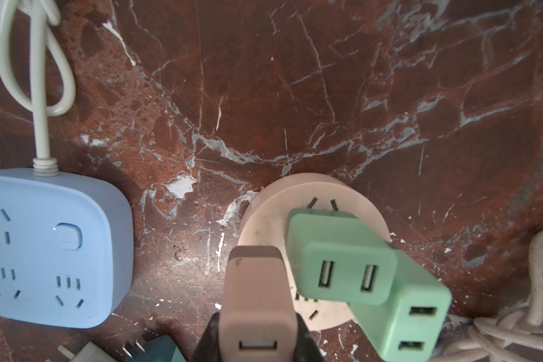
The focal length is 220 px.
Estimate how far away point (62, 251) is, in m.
0.14
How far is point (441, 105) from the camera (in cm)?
14.6
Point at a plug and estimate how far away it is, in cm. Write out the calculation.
Pixel: (402, 325)
Opposite edges: (374, 348), (434, 277)
Span in the image = sqrt((434 - 374)^2 + (348 - 277)^2) = 93 px
True span ≈ 4.2 cm
Depth = focal length * true span / span in the image = 220 * 4.2 / 93 = 9.9 cm
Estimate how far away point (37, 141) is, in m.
0.13
